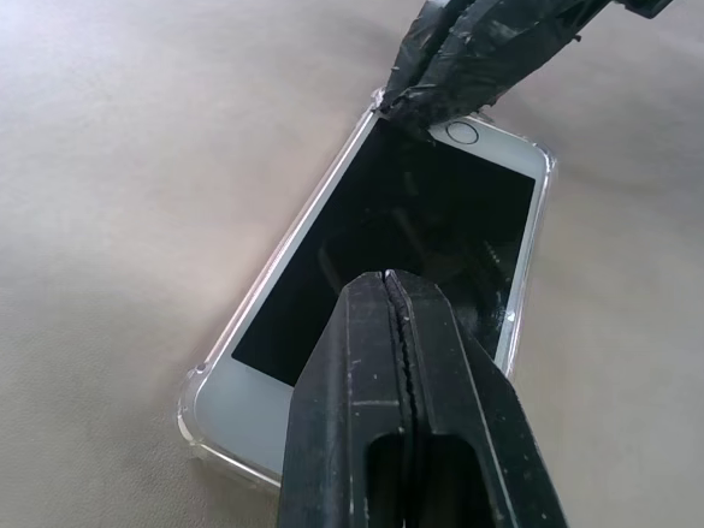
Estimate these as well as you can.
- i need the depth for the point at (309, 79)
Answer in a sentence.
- The point at (309, 79) lies at roughly 14.7cm from the camera.
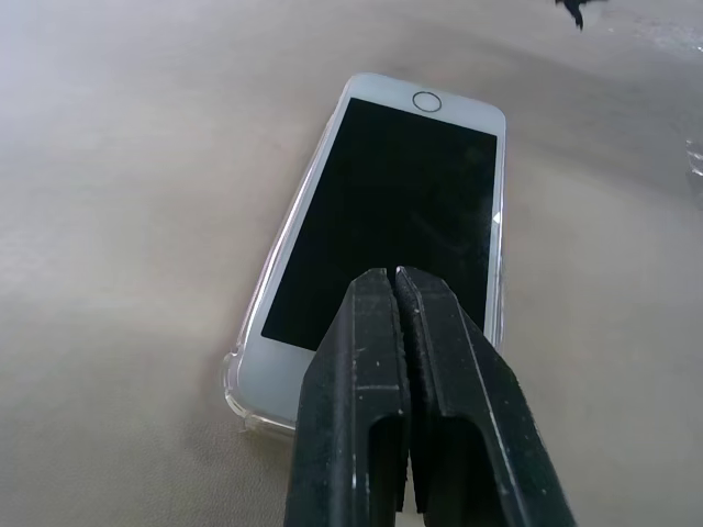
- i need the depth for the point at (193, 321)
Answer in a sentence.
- The point at (193, 321) lies at roughly 9.9cm from the camera.
